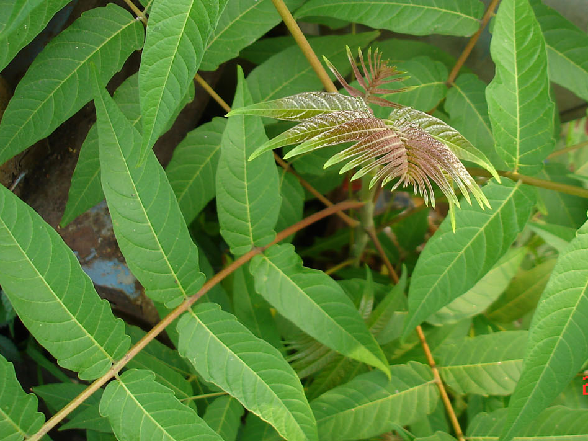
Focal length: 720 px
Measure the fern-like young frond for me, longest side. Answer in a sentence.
The longest visible dimension of the fern-like young frond is 0.106 metres.

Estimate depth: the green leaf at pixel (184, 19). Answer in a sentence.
In camera coordinates, the green leaf at pixel (184, 19) has a depth of 0.293 metres.

